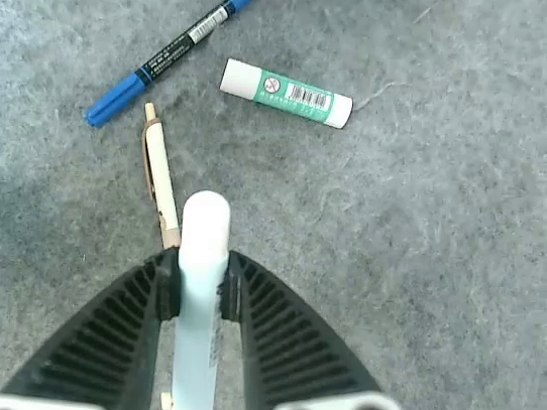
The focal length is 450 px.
<question>I'm curious how long the green-and-white glue stick located at (247, 82) is.
Options: 9.2 inches | 3.2 inches | 5.4 inches | 15.6 inches</question>
<answer>3.2 inches</answer>
<question>Hey, how wide's the green-and-white glue stick located at (247, 82)? Use inches.</question>
<answer>0.7 inches</answer>
<question>What's the z-distance of the green-and-white glue stick located at (247, 82) from the camera?
Options: 2.4 inches | 6.6 inches | 4.0 inches | 10.8 inches</question>
<answer>10.8 inches</answer>
<question>what depth is the beige pen located at (155, 159) at
Options: 10.8 inches | 3.5 inches | 6.2 inches | 18.9 inches</question>
<answer>10.8 inches</answer>
